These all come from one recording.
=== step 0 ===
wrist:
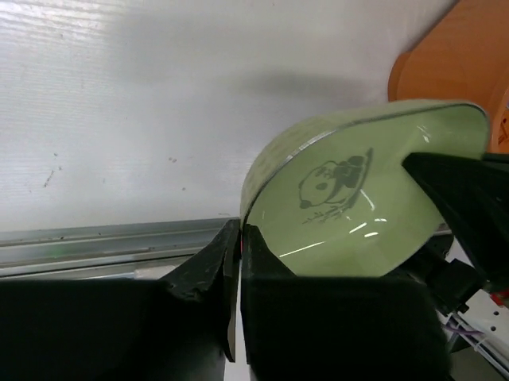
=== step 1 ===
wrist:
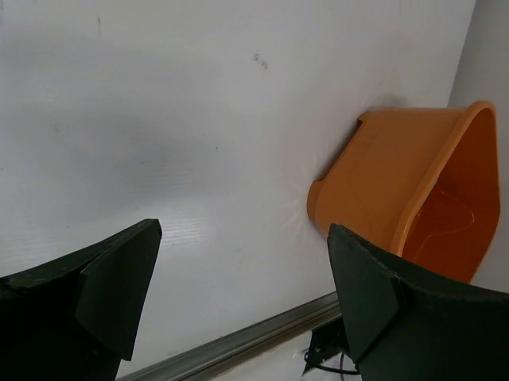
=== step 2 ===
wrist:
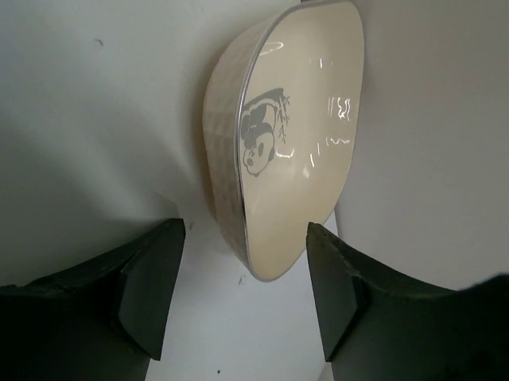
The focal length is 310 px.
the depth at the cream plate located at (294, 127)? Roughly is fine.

20 cm

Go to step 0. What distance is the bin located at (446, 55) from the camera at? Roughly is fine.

33 cm

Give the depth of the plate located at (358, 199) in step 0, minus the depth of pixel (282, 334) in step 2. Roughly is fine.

-11 cm

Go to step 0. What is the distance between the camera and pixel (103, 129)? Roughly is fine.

32 cm

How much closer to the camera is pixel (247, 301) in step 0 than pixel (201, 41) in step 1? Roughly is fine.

28 cm

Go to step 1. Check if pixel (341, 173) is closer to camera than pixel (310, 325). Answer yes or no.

Yes

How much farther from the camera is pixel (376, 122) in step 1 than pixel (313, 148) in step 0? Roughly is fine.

30 cm

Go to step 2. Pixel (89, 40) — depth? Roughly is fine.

9 cm

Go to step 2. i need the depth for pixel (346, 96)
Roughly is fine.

21 cm

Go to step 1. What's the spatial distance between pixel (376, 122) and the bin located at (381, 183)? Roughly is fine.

12 cm

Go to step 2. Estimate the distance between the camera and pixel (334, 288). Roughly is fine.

10 cm

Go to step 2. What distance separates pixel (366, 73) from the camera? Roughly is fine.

21 cm

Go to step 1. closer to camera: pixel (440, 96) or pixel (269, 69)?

Pixel (269, 69)

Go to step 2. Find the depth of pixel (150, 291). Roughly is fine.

11 cm

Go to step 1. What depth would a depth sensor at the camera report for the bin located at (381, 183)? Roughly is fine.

40 cm

